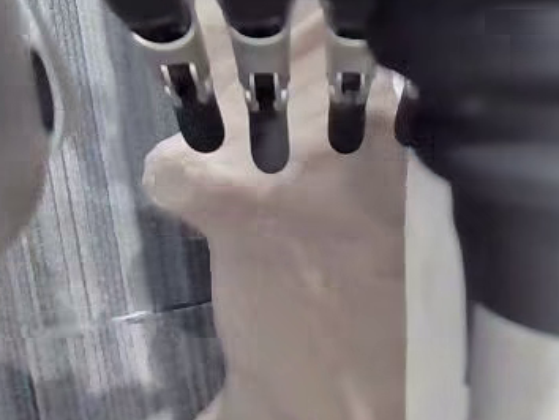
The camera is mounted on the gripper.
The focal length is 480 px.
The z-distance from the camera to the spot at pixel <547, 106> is 5 cm.
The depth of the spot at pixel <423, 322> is 11 cm.
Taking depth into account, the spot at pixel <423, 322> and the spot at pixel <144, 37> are 10 cm apart.
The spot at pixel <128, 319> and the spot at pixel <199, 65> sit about 56 cm from each other.
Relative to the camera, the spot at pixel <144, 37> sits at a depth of 12 cm.
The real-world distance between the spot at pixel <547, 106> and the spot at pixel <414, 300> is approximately 8 cm.
